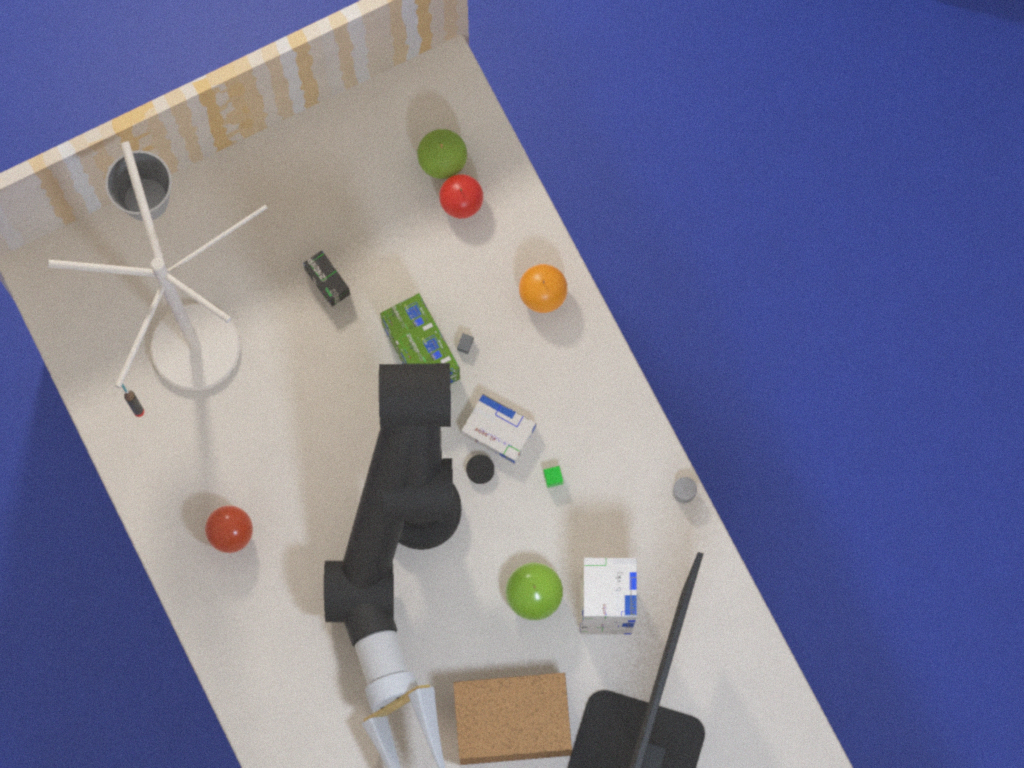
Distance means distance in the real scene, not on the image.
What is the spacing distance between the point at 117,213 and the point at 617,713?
3.326ft

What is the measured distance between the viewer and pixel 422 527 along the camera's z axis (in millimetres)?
3991

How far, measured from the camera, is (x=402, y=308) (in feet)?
13.232

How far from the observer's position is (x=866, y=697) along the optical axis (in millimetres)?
4601

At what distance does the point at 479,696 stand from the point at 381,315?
0.554 m

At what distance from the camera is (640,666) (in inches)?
157.59

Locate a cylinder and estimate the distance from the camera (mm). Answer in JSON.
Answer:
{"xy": [684, 490], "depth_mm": 4027}

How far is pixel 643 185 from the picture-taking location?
478.3cm

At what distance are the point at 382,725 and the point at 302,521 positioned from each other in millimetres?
318

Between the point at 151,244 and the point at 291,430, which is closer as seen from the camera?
the point at 151,244

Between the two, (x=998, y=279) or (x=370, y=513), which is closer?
(x=370, y=513)

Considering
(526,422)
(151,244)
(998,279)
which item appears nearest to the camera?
(151,244)

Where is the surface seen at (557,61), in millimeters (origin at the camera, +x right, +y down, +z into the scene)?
(76, -541, 4829)

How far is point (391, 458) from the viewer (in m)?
3.821

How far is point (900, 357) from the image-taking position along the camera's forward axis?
4.721m

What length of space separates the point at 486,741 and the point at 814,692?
2.908 ft

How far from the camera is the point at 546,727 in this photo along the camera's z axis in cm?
388.8

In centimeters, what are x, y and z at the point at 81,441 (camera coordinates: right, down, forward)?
(-70.1, 9.4, 468.7)
